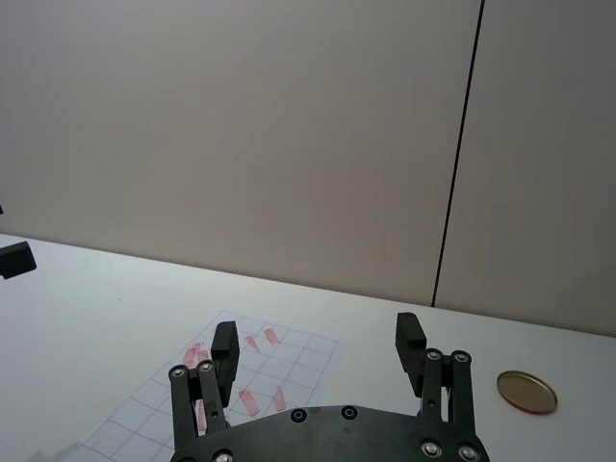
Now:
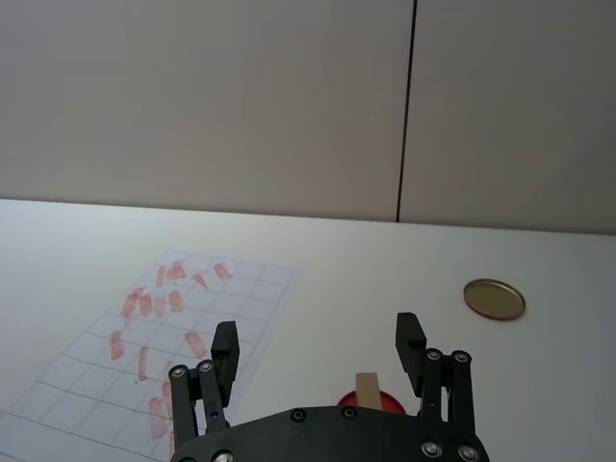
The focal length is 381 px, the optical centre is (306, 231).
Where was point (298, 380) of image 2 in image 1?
hidden
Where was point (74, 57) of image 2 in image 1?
[169, 139]
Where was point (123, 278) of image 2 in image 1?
[183, 333]
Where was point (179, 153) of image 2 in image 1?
[242, 224]
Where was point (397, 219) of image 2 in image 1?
[433, 304]
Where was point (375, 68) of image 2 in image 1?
[424, 173]
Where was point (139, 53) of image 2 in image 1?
[223, 141]
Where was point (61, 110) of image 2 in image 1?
[147, 178]
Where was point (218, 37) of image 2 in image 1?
[293, 135]
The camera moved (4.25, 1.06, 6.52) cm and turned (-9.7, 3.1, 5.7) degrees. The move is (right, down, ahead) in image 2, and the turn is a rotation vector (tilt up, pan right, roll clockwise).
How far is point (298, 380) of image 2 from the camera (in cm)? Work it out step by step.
Same point in image 1: hidden, so can't triangulate
Depth by eye ≈ 36.2 cm
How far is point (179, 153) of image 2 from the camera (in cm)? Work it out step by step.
Same point in image 1: (242, 224)
Lens distortion: small
With the camera's turn undone = (242, 224) rotated by (9.7, -3.1, -5.7) degrees = (216, 166)
Shift in x = 216 - 179 = 37 px
Pixels from centre = 216 - 306 = -90 px
Depth = (focal length · move right - pixels from centre · move ahead) / shift = (381 · 4.25 - (-90) · 6.52) / 37 = (1619.25 - (-586.8)) / 37 = 2206.05 / 37 = 59.6 cm
